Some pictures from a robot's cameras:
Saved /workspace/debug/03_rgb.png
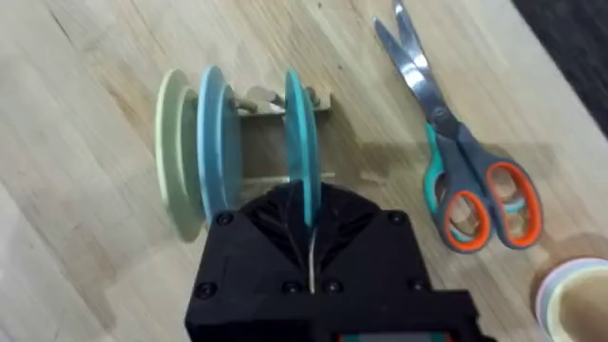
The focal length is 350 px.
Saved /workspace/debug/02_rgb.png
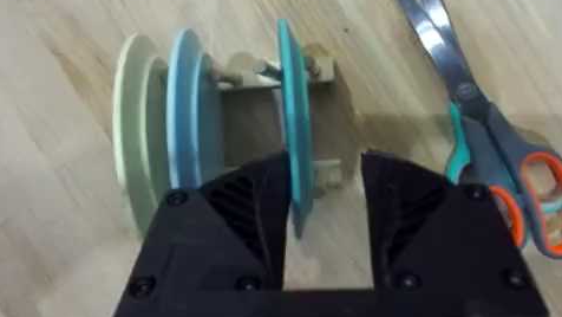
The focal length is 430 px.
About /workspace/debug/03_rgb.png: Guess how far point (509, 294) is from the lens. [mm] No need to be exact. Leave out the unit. 291
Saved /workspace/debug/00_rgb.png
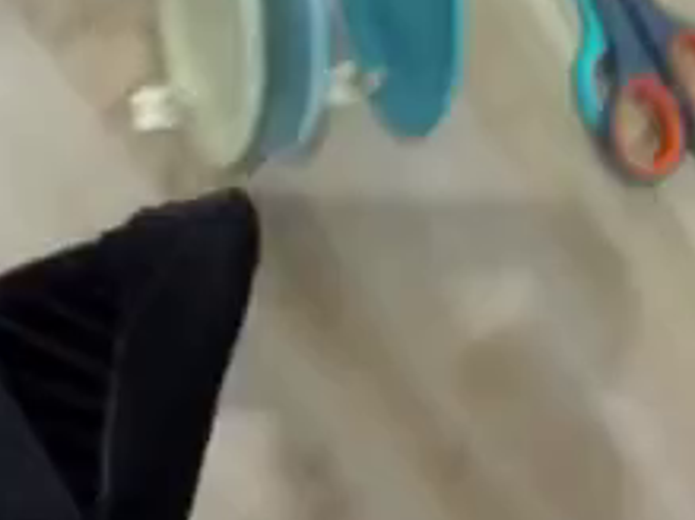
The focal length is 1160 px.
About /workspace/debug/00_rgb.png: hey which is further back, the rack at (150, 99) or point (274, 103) rack at (150, 99)
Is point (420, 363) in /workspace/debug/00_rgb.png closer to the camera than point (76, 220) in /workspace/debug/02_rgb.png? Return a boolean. false
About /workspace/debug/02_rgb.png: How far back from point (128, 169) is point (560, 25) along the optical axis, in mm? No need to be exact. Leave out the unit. 69
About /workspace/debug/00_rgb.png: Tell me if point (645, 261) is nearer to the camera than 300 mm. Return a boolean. false
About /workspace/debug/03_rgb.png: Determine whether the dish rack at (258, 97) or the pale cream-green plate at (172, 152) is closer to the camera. pale cream-green plate
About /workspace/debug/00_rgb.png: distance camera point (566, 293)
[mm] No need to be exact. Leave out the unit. 543
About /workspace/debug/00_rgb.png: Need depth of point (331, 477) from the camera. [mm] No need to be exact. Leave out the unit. 531
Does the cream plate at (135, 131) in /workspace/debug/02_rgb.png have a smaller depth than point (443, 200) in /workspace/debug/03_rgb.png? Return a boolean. true
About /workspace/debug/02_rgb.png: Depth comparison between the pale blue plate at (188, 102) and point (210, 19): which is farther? point (210, 19)
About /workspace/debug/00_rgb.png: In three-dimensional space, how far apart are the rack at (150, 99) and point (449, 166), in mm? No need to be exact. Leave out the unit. 133
